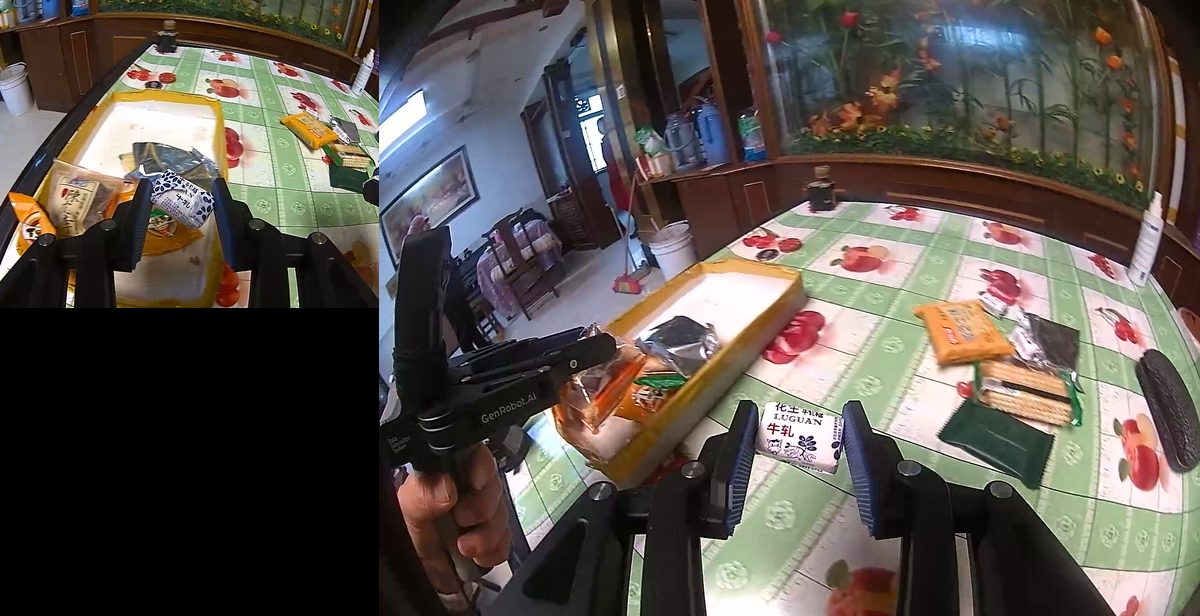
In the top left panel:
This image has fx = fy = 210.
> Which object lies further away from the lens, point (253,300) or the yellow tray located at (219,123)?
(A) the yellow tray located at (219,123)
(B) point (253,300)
A
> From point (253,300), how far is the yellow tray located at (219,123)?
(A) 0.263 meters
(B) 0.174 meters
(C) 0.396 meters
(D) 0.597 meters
A
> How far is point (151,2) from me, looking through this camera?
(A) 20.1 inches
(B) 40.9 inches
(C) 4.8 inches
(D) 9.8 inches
B
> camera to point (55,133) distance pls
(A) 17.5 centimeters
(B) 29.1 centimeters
B
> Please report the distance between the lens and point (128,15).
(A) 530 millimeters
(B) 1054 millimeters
B
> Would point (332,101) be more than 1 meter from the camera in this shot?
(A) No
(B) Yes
A
